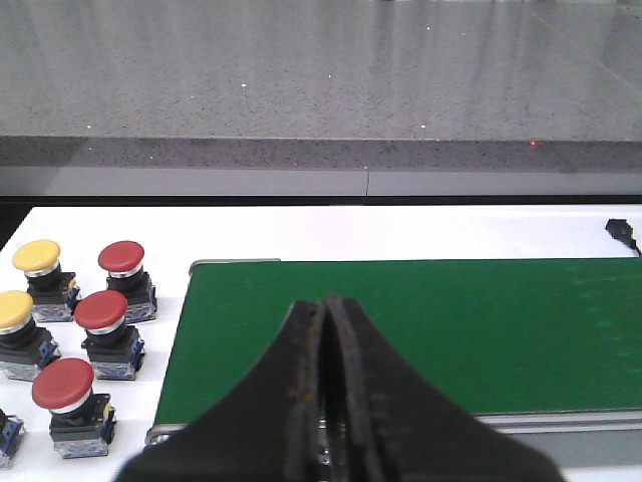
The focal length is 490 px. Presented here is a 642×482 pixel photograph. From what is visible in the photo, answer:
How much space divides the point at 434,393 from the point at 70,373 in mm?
334

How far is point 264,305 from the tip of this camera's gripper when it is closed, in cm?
28.7

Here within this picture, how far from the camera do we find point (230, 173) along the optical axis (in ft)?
1.971

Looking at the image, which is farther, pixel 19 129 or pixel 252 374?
pixel 19 129

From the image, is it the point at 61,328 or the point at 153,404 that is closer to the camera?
the point at 153,404

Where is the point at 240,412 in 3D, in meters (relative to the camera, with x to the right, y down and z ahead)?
(-0.011, 0.025, 0.066)

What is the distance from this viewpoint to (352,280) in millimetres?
422

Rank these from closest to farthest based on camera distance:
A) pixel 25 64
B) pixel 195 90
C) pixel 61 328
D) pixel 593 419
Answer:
1. pixel 593 419
2. pixel 61 328
3. pixel 195 90
4. pixel 25 64

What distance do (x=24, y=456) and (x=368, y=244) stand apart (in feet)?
1.210

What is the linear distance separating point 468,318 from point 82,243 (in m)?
0.421

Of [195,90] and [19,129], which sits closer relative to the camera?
[19,129]

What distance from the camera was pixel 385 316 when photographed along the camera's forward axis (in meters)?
0.391

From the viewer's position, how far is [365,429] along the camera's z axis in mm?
61

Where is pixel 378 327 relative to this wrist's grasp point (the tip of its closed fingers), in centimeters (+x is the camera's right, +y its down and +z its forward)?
(4.4, 5.0, 26.5)

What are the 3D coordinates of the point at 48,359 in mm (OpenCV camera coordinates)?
(-227, 116, 416)

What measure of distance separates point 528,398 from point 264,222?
0.354 metres

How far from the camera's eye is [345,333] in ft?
0.303

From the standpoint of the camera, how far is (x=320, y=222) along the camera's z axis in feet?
1.964

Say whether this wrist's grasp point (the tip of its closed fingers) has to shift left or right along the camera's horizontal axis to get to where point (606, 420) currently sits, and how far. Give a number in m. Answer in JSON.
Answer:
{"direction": "right", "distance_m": 0.187}

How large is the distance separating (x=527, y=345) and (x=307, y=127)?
1.136 ft

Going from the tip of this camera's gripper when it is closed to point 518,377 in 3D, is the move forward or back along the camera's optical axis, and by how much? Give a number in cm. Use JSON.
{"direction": "forward", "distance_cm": 23.1}

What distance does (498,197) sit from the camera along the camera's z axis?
24.83 inches

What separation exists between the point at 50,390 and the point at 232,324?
12.5 cm

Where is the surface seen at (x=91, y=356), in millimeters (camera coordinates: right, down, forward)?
(-185, 110, 401)

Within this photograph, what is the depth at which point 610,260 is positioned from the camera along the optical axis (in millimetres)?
448

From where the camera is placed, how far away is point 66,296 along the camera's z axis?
1.498 ft

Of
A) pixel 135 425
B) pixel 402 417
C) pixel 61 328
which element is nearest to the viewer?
pixel 402 417
